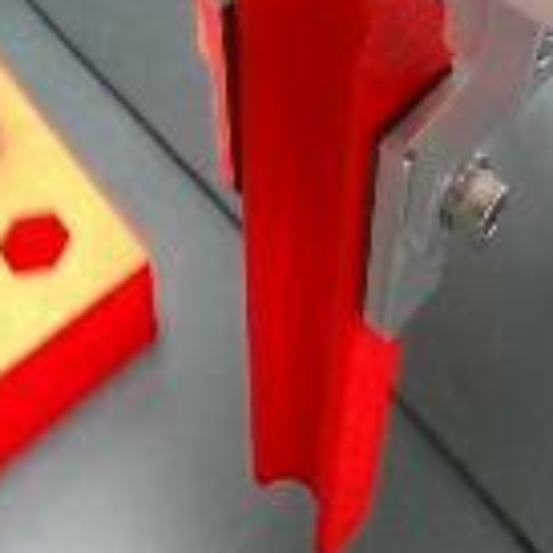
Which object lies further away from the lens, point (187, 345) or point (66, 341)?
Farther: point (187, 345)

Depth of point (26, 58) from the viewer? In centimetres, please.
Roughly 48.1 cm from the viewpoint.

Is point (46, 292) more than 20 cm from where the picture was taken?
yes

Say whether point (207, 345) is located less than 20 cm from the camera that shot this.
no

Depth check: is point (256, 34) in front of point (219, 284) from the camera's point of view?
yes

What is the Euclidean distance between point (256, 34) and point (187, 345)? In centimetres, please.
About 22.9 cm.

